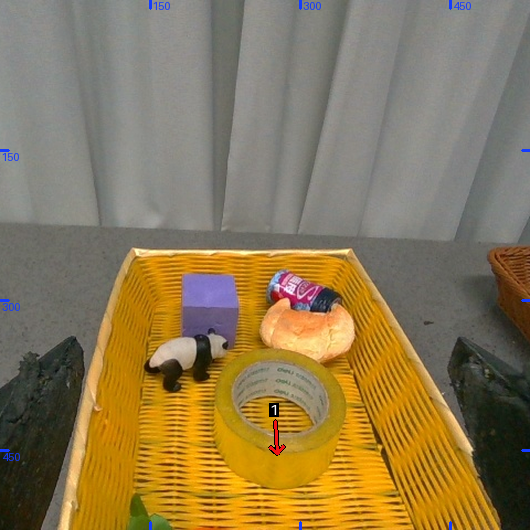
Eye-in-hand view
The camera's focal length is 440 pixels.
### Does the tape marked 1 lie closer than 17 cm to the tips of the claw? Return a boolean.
false

